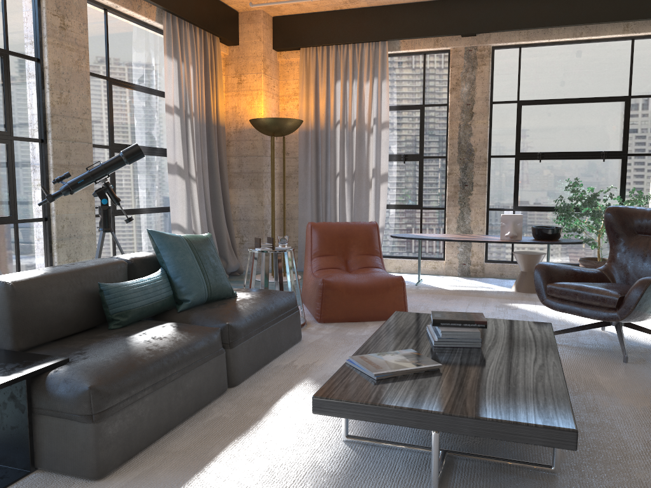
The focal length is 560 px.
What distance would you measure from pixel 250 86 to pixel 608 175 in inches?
169

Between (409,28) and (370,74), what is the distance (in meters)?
0.67

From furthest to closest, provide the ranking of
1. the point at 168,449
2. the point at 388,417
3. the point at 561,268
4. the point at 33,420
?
the point at 561,268 > the point at 168,449 > the point at 33,420 > the point at 388,417

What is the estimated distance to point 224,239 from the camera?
21.3ft

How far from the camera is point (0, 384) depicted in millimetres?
1983

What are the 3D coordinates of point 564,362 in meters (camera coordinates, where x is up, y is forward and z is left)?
(-0.73, 3.49, -1.48)

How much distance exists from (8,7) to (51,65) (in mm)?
481

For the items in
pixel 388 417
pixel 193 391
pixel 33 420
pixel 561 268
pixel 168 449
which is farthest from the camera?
pixel 561 268

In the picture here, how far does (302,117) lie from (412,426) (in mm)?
5672

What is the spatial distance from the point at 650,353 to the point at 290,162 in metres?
4.89

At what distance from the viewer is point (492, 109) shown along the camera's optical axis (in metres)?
6.60

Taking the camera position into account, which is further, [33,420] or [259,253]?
[259,253]

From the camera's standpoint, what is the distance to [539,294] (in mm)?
3916

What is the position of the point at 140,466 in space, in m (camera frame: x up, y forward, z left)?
(-0.86, 2.18, 0.71)

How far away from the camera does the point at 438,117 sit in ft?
22.4

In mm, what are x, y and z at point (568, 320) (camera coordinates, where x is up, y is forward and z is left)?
(-621, 4569, -1965)

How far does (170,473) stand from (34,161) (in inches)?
127

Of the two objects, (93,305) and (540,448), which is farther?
(93,305)

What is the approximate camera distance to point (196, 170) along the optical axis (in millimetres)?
6199

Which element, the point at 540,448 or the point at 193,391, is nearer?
the point at 540,448

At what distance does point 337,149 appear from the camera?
7.04 m

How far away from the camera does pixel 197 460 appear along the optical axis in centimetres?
223

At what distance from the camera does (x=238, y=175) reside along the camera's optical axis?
7120 mm
